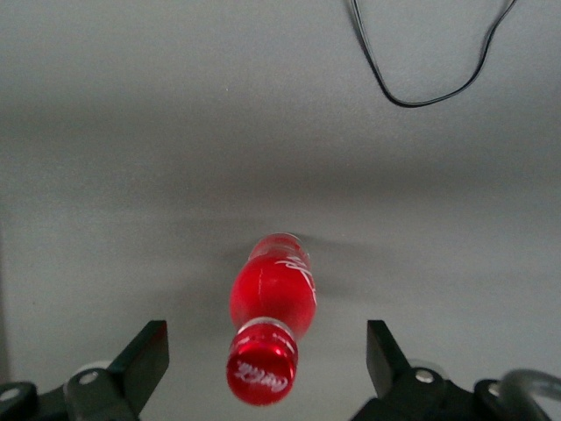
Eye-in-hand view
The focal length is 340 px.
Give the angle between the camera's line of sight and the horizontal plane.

85°

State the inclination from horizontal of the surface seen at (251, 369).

3°

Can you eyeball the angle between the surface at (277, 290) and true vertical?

48°

